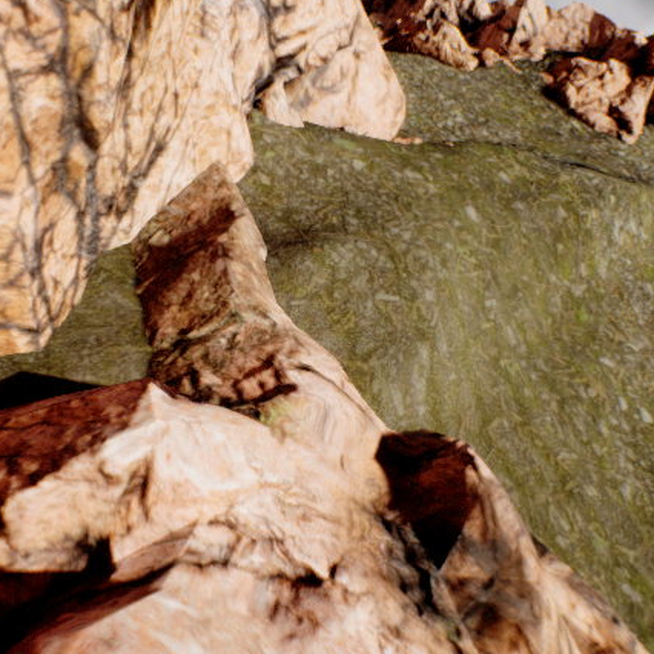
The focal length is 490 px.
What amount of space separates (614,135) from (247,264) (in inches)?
2404

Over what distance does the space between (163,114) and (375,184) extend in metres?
12.4

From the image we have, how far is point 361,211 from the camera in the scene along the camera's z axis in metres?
23.5

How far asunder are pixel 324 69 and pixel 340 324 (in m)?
17.9

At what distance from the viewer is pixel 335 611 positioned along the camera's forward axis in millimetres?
9422

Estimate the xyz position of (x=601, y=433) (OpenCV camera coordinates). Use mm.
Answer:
(13432, 5281, 25008)

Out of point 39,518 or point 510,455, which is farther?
point 510,455

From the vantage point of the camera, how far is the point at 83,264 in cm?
1478

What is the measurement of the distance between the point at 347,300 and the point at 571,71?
63.5 m

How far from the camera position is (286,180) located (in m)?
23.9

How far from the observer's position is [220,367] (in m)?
14.1

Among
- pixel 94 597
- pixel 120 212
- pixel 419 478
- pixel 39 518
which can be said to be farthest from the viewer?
pixel 120 212

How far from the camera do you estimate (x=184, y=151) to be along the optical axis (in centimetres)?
1865

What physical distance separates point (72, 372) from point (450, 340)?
14.5 meters

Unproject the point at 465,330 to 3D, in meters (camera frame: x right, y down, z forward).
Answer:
(6.17, 0.18, 22.50)

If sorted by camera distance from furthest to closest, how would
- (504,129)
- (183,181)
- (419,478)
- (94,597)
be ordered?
(504,129), (183,181), (419,478), (94,597)

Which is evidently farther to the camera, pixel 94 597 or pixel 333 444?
pixel 333 444

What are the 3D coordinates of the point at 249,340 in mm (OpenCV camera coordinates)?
(-2451, 410, 15142)

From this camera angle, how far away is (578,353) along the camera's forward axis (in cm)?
2868

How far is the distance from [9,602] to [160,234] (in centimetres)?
1355

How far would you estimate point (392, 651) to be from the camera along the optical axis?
9.54 metres

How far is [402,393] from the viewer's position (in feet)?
59.6

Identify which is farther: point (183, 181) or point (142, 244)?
point (183, 181)
